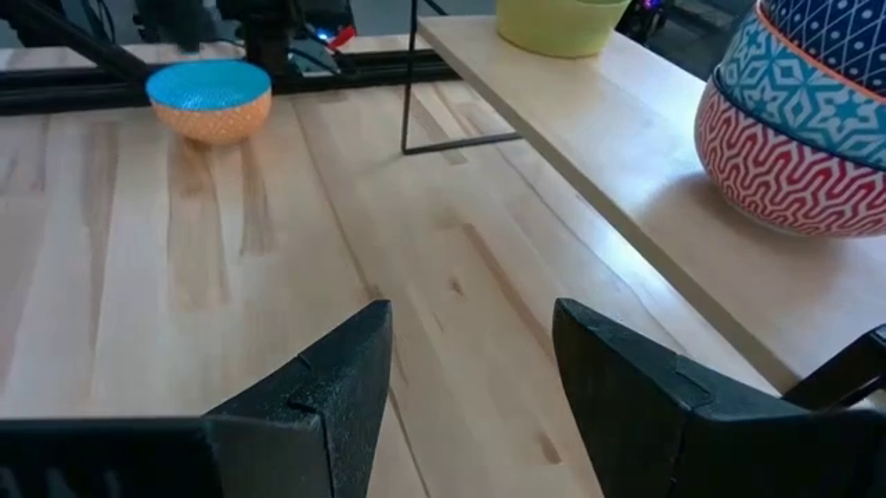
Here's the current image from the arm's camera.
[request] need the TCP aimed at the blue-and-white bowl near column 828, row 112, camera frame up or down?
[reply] up
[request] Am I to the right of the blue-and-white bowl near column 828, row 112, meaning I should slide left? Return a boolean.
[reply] false
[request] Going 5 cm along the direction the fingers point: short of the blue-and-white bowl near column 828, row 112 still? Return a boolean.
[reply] true
